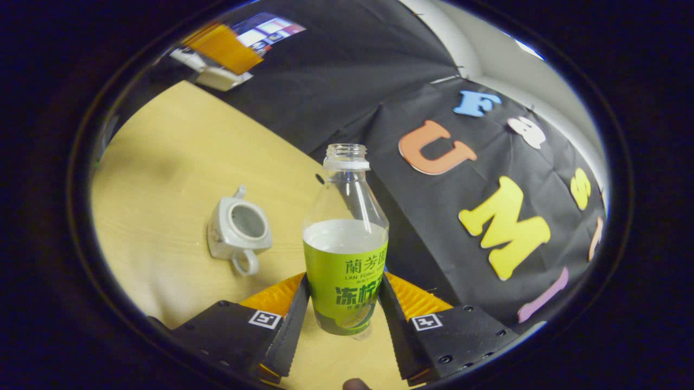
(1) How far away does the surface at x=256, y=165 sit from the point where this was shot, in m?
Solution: Approximately 0.399 m.
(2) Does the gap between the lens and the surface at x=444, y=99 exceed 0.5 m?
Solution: yes
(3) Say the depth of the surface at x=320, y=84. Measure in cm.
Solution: It's 76.7 cm away.
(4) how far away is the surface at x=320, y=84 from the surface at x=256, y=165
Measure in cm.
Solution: roughly 74.0 cm
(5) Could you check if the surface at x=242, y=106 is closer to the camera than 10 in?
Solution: no
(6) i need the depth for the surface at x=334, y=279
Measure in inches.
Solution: It's roughly 3.8 in from the lens.
